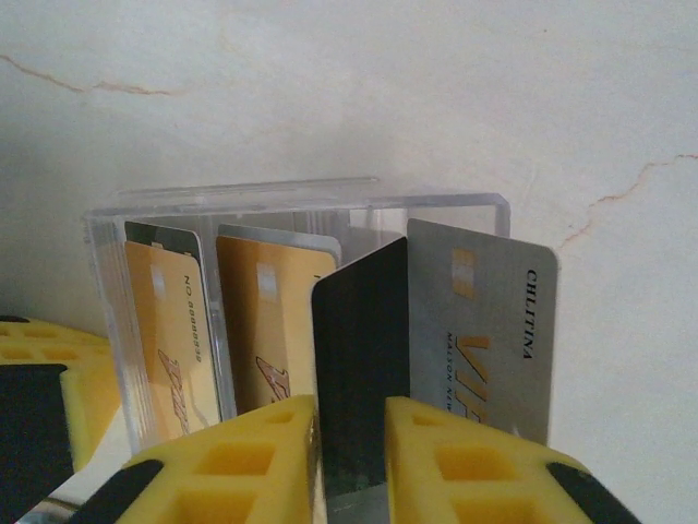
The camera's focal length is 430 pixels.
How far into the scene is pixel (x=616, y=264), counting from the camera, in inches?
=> 6.1 in
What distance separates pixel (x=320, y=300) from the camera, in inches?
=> 3.3 in
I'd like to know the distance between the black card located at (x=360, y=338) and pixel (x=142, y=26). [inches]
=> 4.8 in
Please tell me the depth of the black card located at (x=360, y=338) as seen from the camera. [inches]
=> 3.7 in
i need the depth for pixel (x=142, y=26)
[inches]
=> 5.4 in
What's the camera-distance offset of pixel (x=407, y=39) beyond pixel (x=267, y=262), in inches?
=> 1.2 in
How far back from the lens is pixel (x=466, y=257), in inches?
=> 3.5 in
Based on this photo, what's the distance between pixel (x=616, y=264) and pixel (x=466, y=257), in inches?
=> 3.9 in
